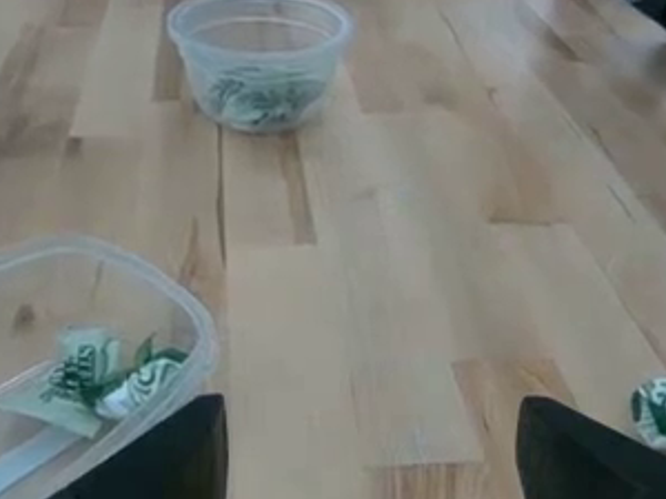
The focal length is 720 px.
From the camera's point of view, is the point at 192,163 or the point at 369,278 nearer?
the point at 369,278

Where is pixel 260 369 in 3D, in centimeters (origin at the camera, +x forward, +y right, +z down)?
(27.4, -2.8, 4.6)

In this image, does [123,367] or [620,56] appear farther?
[620,56]

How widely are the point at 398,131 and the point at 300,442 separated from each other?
0.238 meters

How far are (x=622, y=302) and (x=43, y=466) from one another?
245 millimetres

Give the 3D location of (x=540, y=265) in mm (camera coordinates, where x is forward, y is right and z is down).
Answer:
(338, 96, 8)

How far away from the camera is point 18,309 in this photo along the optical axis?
29.2 cm

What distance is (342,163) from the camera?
40.0 centimetres

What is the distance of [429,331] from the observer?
0.296 m

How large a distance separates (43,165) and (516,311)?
0.834 feet

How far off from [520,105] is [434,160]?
3.95 inches

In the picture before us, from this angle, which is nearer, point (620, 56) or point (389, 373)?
point (389, 373)

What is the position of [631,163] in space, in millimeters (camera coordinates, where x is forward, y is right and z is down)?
(421, 171, -49)

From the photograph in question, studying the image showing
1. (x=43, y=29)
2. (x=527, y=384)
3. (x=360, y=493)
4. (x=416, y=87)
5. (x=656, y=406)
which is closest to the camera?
(x=360, y=493)

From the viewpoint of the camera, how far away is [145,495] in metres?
0.070

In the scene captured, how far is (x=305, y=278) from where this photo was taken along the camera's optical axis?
12.58 inches

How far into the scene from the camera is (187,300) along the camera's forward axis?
11.77 inches

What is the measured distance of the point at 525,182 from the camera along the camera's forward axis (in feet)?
1.300

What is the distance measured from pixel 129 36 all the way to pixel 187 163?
0.185 metres

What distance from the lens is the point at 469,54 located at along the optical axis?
536mm

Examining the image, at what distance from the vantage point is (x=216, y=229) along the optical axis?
0.345 meters

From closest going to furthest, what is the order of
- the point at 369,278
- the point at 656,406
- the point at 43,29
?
the point at 656,406, the point at 369,278, the point at 43,29

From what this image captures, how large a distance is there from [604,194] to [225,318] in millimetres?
221
